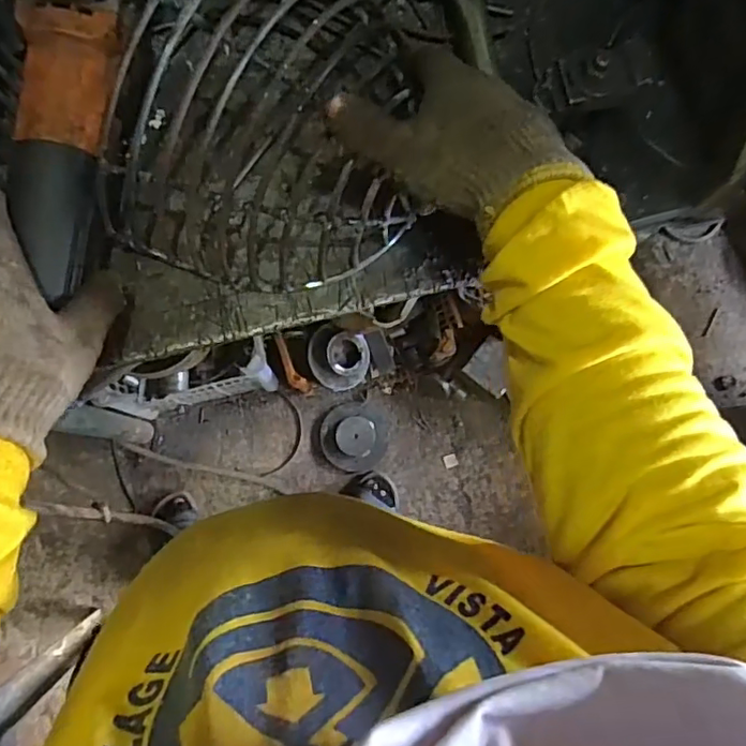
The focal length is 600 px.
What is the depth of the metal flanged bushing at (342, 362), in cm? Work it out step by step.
Endpoints: (334, 326), (334, 392)
Physical span ≈ 13.5 cm
Span in the image = 392 - 326 = 66 px
Depth = focal length · physical span / span in the image = 600 · 13.5 / 66 = 122.7 cm
